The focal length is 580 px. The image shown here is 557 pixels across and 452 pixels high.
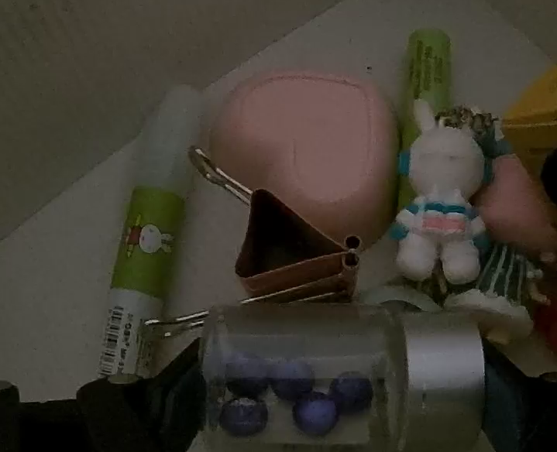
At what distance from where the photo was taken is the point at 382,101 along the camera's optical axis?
0.185m

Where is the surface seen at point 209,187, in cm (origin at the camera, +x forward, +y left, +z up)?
(19.9, 2.4, 1.3)

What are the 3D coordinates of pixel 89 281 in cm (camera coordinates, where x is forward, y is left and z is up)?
(19.1, 6.5, -1.9)

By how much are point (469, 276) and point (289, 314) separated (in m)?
0.056

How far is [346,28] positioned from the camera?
8.62 inches

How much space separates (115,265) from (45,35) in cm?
7.4

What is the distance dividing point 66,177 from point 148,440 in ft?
0.455

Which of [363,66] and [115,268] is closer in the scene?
[115,268]

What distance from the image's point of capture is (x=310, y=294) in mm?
143

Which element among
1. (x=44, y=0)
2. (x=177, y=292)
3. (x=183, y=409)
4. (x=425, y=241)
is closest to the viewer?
(x=183, y=409)

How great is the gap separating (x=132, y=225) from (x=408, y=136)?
9.1cm

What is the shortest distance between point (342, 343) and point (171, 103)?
109mm

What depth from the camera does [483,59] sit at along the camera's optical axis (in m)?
0.209

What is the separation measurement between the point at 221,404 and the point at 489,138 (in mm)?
110

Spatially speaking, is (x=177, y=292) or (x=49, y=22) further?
(x=177, y=292)

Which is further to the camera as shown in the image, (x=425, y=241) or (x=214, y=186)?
(x=214, y=186)

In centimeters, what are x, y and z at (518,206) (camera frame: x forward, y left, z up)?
(16.0, -7.0, 0.6)

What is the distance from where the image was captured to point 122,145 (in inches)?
8.18

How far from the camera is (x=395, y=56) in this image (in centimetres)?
21.3

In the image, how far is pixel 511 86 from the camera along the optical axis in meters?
0.205

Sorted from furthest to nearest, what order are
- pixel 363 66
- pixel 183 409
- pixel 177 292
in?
pixel 363 66 → pixel 177 292 → pixel 183 409

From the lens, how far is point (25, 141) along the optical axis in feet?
0.569

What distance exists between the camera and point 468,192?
0.162m
